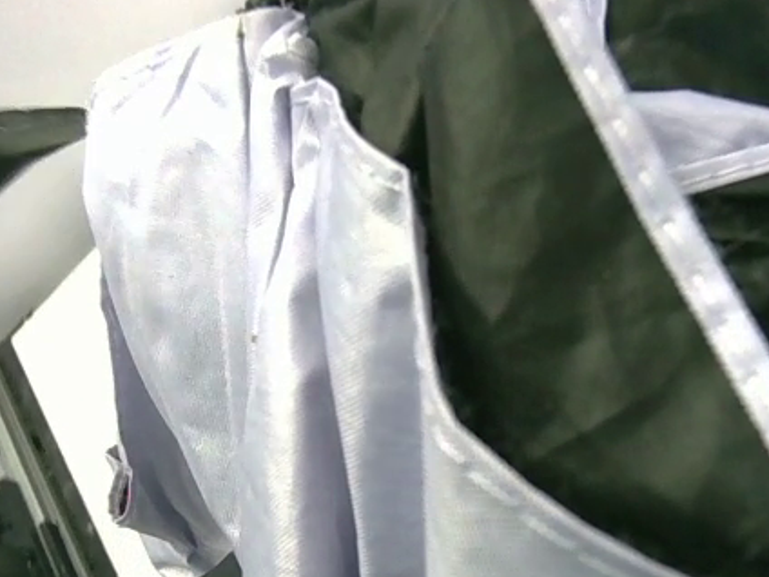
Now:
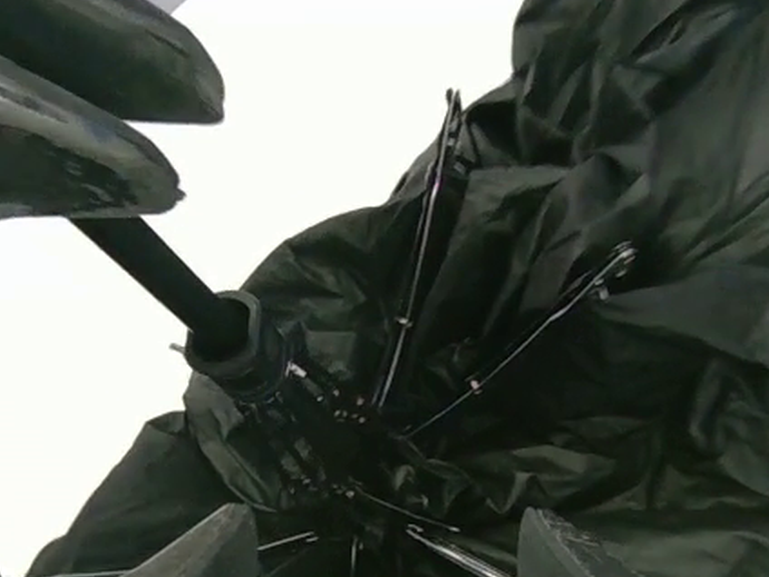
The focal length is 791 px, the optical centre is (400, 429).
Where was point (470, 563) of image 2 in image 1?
hidden
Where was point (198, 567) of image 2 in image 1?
on the gripper
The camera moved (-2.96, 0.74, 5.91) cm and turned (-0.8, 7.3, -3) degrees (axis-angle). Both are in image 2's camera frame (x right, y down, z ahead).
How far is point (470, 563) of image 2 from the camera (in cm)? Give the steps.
Same point in image 1: hidden, so can't triangulate
Depth by eye: about 26.8 cm
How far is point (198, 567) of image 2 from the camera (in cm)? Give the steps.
Same point in image 1: it moves with the camera, so can't triangulate
Depth by eye: about 10.9 cm
